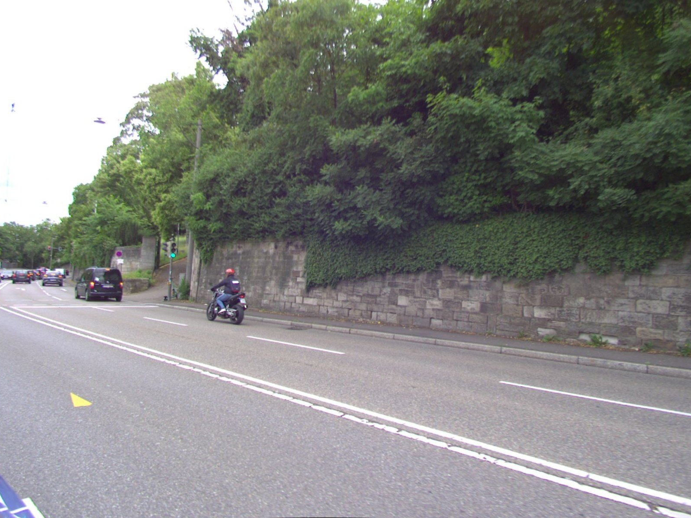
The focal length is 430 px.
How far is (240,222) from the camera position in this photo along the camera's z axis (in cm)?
1855

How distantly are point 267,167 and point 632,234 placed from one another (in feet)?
38.5

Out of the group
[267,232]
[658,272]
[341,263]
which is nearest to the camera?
[658,272]

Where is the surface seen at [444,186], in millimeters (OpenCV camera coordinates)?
(2664, -1911, 11783)

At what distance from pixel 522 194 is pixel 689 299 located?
13.4ft

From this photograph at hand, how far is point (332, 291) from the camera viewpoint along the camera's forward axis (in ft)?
48.6

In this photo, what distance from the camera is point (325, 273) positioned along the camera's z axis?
1488 cm

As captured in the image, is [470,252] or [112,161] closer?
[470,252]

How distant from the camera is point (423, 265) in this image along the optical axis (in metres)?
12.6

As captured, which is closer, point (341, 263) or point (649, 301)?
point (649, 301)

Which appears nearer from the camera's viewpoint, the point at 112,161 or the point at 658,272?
the point at 658,272

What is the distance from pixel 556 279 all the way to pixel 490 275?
154 centimetres

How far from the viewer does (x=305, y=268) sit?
1593 cm

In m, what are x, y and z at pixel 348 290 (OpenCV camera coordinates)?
(0.10, 1.02, 14.25)

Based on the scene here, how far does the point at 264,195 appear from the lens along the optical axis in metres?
16.3

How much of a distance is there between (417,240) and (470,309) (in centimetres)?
242

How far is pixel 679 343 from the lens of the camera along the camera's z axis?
8.74 metres

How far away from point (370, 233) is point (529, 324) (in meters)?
5.31

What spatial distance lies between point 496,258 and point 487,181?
6.27ft

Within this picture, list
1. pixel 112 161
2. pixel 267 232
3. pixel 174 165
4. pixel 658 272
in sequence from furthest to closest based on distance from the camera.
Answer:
1. pixel 112 161
2. pixel 174 165
3. pixel 267 232
4. pixel 658 272

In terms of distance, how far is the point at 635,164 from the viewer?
8.67 meters

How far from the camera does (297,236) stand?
1625cm

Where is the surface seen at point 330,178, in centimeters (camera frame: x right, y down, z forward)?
(-55, -275, 1503)
